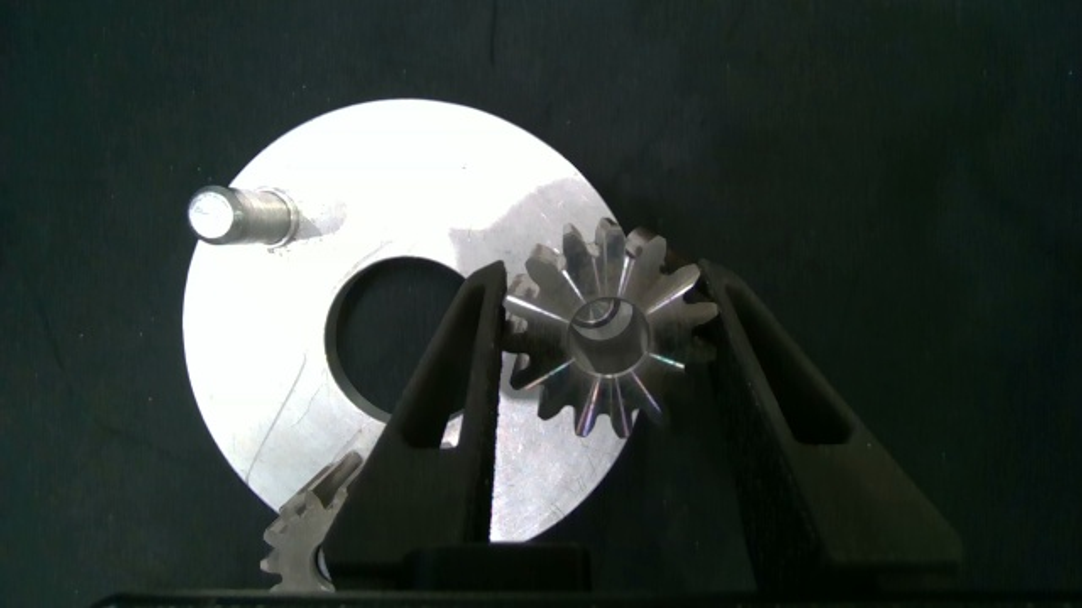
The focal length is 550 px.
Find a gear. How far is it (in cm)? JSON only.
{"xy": [595, 296], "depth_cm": 10.0}
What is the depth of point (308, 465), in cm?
16.8
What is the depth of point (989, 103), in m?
0.149
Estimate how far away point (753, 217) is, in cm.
15.6
